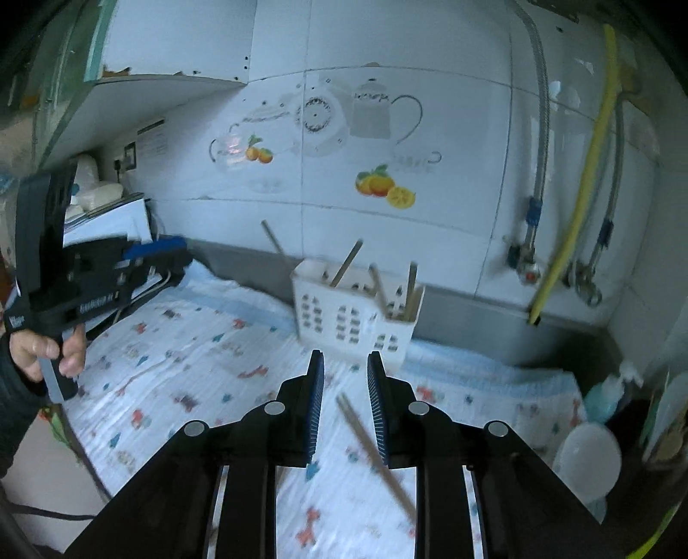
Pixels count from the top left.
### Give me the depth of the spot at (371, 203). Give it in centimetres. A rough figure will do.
41 centimetres.

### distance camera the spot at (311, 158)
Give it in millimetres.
407 millimetres.

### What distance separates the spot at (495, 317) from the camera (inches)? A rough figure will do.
16 inches.

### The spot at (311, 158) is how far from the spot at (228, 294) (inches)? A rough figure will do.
14 inches.

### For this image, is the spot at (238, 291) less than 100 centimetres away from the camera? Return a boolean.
True

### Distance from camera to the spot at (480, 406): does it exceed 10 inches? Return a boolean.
True

